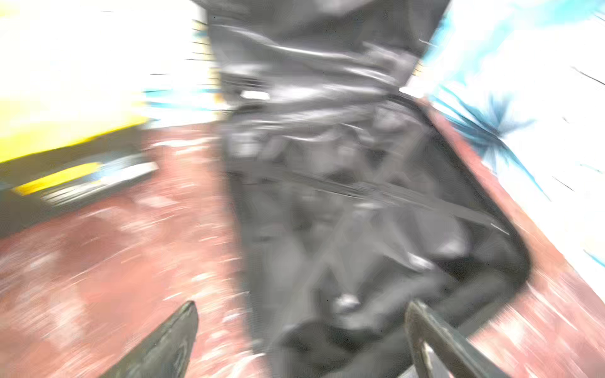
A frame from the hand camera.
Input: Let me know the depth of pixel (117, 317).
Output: Approximately 26.8 cm.
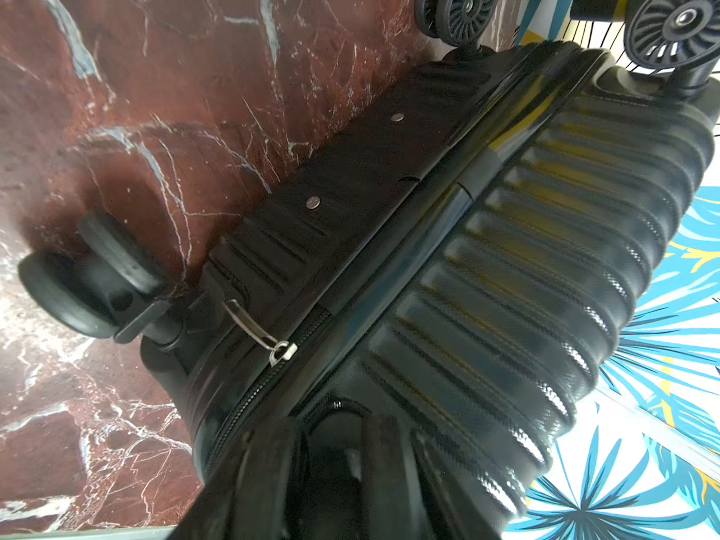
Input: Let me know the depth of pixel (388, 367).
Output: Approximately 14.1 cm.
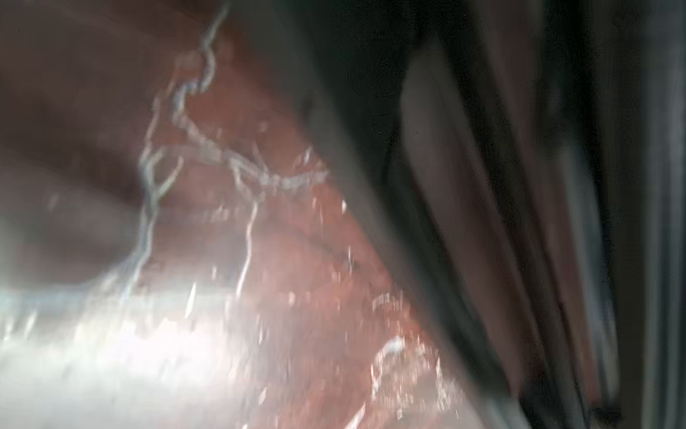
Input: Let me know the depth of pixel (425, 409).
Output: Approximately 21.9 cm.
